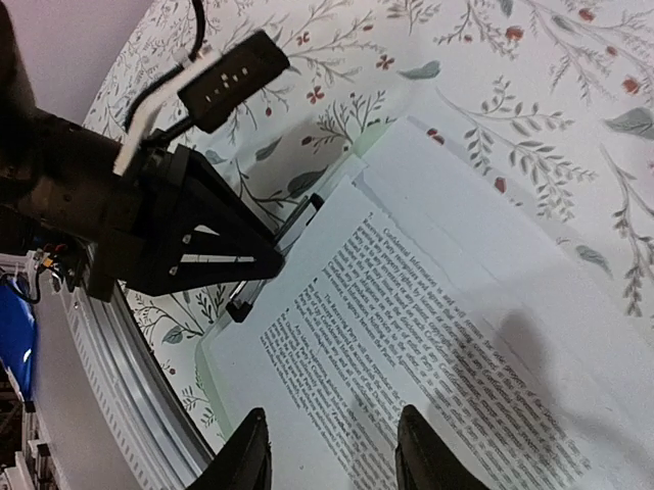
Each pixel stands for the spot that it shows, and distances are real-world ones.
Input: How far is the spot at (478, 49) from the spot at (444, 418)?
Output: Around 8.3 inches.
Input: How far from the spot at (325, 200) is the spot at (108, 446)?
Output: Around 16.1 inches.
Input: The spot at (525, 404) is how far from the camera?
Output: Around 5.4 inches.
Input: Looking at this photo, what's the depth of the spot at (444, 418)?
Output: Around 6.2 inches.
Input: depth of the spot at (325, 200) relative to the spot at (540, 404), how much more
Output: Around 3.0 inches.
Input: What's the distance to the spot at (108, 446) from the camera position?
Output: Around 12.8 inches.
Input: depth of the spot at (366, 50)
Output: Around 8.5 inches.
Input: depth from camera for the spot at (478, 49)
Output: Around 7.0 inches.
